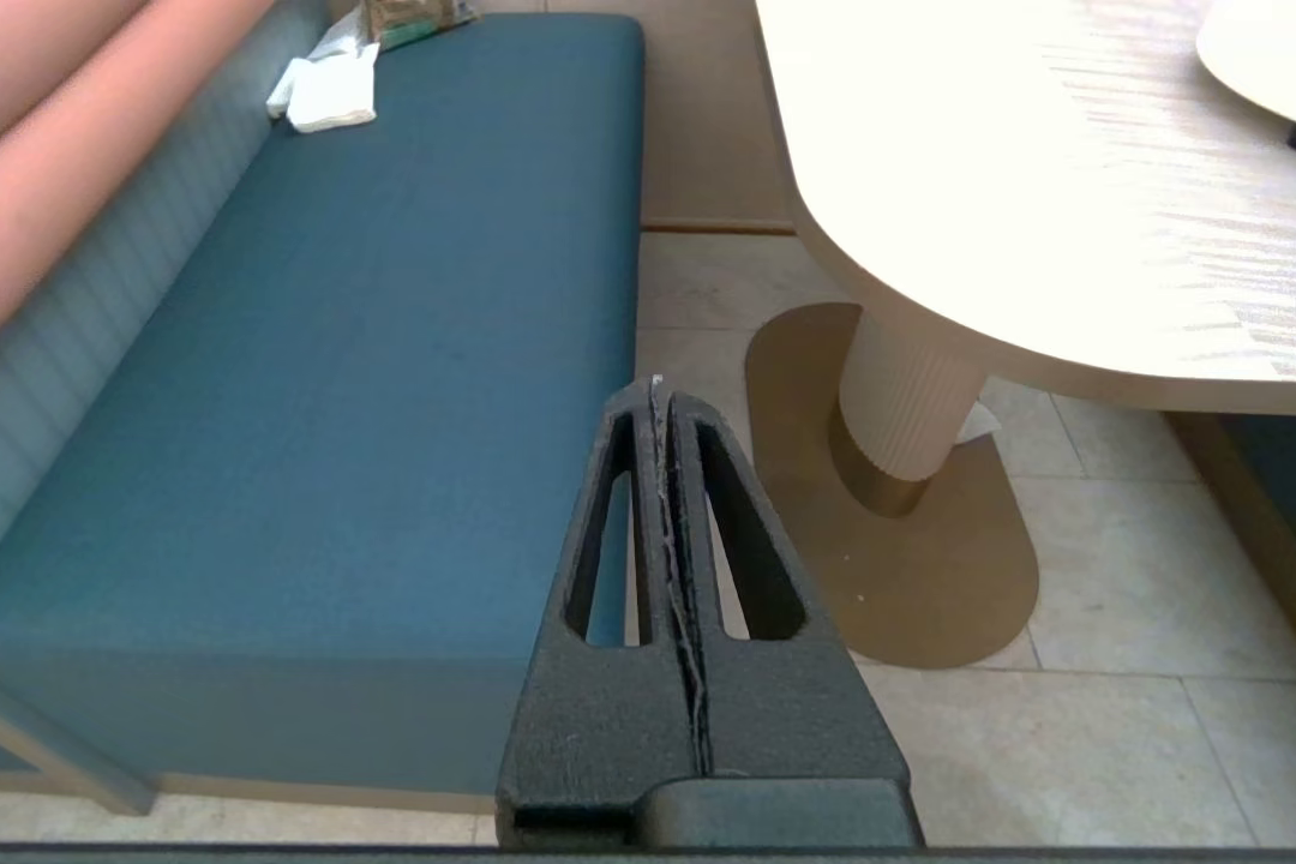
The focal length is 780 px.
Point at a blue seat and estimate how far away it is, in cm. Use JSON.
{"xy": [252, 604], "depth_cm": 60.2}
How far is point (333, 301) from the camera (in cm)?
83.5
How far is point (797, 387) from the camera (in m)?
1.263
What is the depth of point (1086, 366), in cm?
34.1
